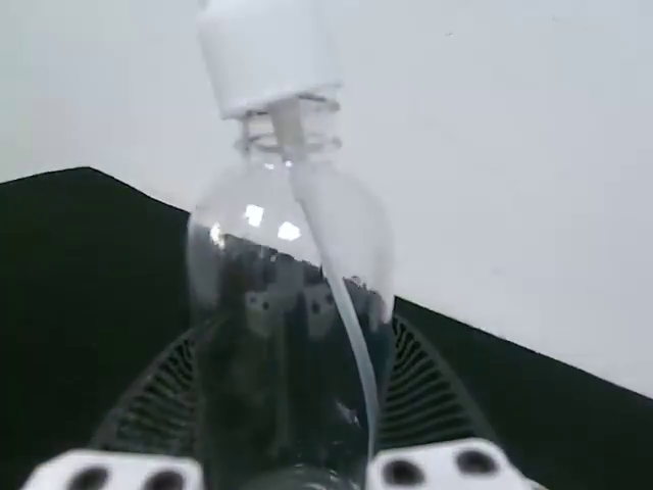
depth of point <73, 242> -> Approx. 0.287 m
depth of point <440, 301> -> Approx. 0.280 m
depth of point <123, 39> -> Approx. 0.366 m
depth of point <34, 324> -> Approx. 0.217 m
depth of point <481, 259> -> Approx. 0.267 m
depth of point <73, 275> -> Approx. 0.256 m
